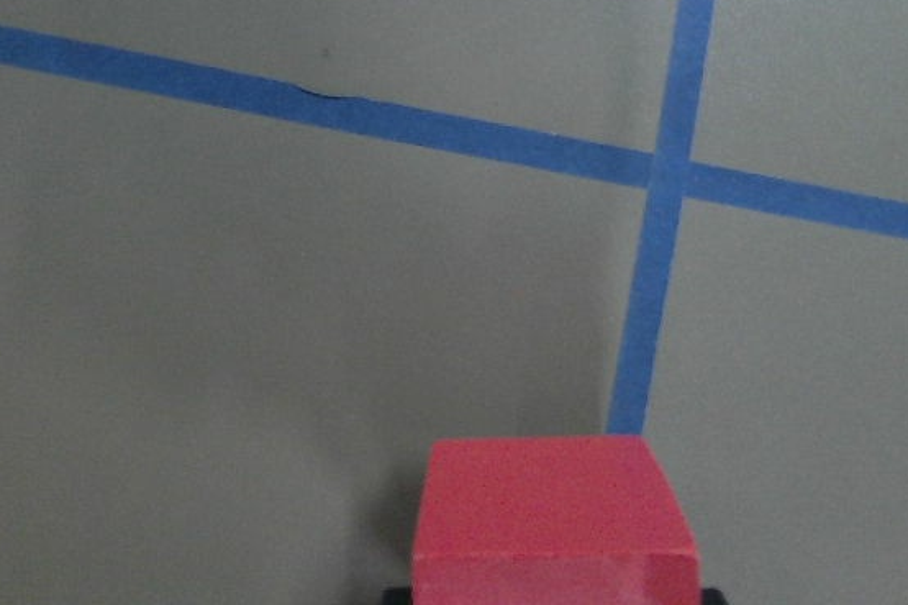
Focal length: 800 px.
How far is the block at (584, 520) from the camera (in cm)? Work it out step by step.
True span ≈ 5.2 cm
Edges: (418, 520), (685, 520)
Span in pixels = 685 - 418 = 267 px
Distance = focal length × true span / span in pixels = 800 × 5.2 / 267 = 15.6 cm
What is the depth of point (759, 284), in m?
0.222
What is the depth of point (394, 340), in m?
0.212
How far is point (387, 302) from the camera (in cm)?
21.3
